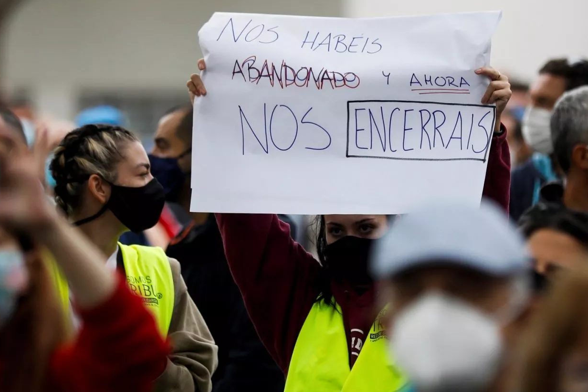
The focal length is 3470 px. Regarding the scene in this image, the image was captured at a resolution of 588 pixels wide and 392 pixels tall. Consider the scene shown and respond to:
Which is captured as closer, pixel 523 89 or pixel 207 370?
pixel 207 370

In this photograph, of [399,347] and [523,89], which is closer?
[399,347]

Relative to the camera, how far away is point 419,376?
5.74 metres

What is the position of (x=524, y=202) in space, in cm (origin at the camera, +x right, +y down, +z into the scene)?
(101, 3, 1520)

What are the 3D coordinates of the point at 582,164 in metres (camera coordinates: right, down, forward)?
(1.04, -0.11, 12.51)

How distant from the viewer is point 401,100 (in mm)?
10919

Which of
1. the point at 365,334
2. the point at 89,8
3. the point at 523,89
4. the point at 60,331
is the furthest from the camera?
the point at 89,8

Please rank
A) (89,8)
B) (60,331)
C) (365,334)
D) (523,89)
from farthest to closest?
1. (89,8)
2. (523,89)
3. (365,334)
4. (60,331)

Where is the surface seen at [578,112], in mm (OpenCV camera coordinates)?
(1050, -307, 12809)

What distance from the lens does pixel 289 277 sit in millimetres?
10508

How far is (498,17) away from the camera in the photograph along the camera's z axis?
1115 cm

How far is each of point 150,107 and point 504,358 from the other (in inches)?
2000

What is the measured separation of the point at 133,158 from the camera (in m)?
10.9

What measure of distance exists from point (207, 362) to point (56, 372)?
3.88 meters

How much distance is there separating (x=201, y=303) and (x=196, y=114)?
237cm

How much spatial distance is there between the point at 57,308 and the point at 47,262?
430mm

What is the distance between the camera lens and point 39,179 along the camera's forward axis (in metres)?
6.82

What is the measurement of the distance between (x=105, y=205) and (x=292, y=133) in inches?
25.1

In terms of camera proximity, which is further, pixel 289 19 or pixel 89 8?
pixel 89 8

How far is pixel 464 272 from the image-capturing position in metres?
5.93

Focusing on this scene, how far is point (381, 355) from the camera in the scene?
9622 mm

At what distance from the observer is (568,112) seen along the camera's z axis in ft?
42.3

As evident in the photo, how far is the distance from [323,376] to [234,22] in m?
1.56
